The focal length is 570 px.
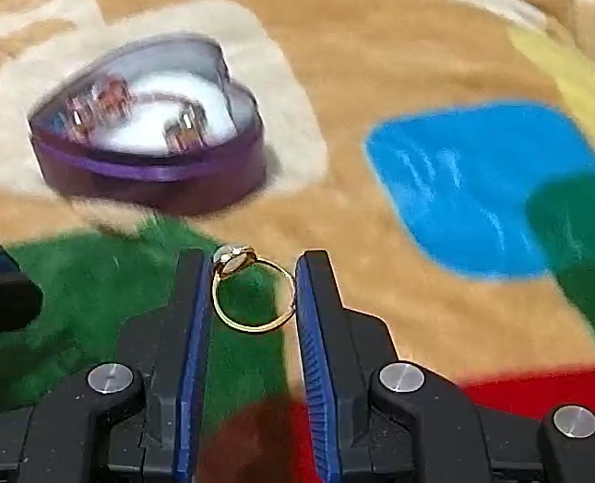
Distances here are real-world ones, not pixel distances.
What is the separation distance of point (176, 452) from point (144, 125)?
19.2 centimetres

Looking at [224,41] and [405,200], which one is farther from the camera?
[224,41]

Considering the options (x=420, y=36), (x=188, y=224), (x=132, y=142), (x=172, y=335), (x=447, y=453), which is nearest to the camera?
(x=447, y=453)

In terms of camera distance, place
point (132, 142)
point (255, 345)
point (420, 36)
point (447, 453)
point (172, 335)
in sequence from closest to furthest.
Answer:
1. point (447, 453)
2. point (172, 335)
3. point (255, 345)
4. point (132, 142)
5. point (420, 36)

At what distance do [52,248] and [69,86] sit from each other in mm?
79

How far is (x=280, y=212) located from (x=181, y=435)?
0.152m

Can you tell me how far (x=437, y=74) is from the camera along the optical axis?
27.1 centimetres

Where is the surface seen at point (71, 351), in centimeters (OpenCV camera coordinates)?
(-7.6, 4.0, 18.4)

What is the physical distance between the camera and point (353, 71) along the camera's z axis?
0.914 ft

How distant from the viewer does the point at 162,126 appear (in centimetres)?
24.0

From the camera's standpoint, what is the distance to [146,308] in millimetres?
195

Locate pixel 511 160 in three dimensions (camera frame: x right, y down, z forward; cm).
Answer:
(9.3, -3.2, 23.4)

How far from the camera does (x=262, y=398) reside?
171 millimetres

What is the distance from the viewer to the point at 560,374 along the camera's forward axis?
0.164 m

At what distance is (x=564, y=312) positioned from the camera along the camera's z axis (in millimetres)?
181

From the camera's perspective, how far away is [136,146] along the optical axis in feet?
0.757

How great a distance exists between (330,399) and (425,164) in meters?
0.172

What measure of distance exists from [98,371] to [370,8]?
29.0cm

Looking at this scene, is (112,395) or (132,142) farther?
(132,142)

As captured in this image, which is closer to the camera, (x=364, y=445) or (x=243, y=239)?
(x=364, y=445)

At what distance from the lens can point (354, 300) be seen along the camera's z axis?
19.1cm

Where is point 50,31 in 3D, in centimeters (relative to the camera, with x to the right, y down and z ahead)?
(-15.8, -13.0, 32.1)

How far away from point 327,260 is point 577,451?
65mm
